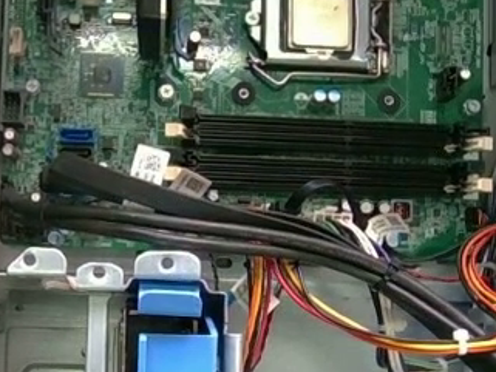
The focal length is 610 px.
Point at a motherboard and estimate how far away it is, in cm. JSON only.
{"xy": [229, 50], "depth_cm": 30.8}
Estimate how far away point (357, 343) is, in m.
0.323
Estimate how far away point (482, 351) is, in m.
0.226
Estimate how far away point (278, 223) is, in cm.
24.2
